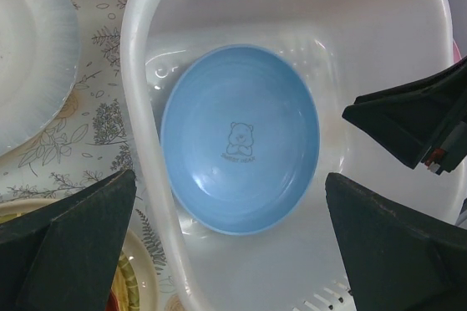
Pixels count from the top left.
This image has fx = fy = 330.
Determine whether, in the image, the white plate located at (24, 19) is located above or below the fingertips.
above
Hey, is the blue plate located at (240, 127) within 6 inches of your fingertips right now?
nope
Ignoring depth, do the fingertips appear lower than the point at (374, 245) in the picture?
nope
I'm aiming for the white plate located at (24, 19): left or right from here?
left
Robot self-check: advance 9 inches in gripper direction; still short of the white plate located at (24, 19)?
nope
